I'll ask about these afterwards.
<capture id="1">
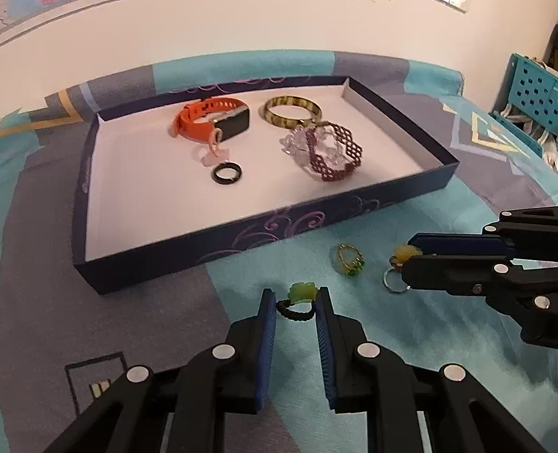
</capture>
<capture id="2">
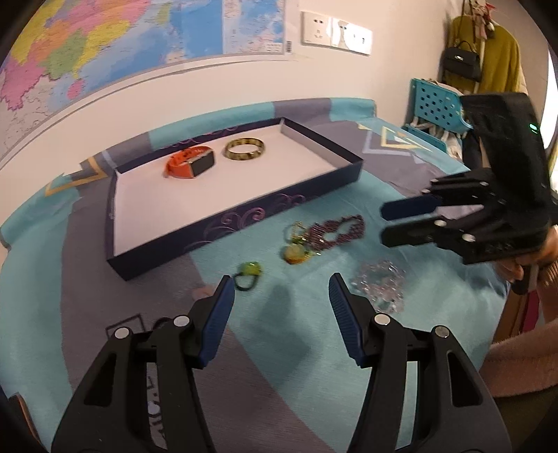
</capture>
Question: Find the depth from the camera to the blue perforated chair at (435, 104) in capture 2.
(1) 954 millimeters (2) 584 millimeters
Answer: 2

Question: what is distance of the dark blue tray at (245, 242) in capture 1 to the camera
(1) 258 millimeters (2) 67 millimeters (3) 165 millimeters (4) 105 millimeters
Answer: 3

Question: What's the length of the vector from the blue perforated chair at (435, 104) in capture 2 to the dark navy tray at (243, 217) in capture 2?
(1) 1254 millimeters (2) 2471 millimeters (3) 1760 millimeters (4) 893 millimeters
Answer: 4

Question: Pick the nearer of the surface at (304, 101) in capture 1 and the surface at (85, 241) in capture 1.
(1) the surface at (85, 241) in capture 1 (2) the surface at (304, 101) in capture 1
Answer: 1

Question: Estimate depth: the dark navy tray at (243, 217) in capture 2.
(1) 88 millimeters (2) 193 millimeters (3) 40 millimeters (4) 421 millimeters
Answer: 2

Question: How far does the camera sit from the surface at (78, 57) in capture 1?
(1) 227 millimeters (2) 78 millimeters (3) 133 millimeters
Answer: 1

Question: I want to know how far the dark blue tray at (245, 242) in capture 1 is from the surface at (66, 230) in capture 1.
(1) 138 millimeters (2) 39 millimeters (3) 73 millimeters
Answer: 1

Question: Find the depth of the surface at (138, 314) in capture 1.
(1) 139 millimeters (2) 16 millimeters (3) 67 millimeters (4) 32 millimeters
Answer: 1

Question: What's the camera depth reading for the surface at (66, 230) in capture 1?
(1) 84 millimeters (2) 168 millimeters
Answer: 2

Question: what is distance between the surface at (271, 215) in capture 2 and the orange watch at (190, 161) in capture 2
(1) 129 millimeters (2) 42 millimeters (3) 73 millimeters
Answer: 1

